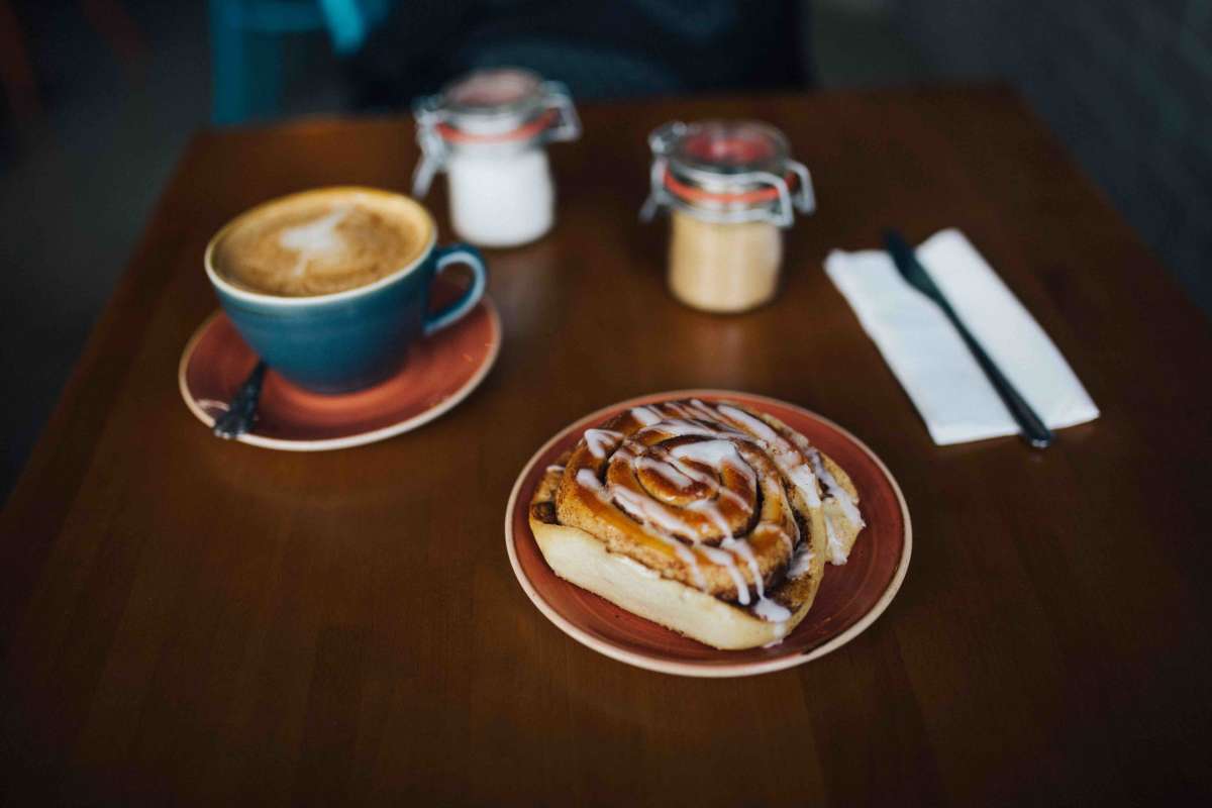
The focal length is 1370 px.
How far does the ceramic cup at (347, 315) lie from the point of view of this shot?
About 25.0 inches

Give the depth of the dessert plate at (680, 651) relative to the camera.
About 21.3 inches

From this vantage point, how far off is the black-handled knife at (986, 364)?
About 27.2 inches

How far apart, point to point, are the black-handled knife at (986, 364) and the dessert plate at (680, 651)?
About 9.9 inches

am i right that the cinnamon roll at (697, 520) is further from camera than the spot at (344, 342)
No

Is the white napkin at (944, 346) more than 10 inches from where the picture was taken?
Yes

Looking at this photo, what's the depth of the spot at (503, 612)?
About 23.0 inches

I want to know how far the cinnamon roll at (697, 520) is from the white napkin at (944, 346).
About 9.0 inches

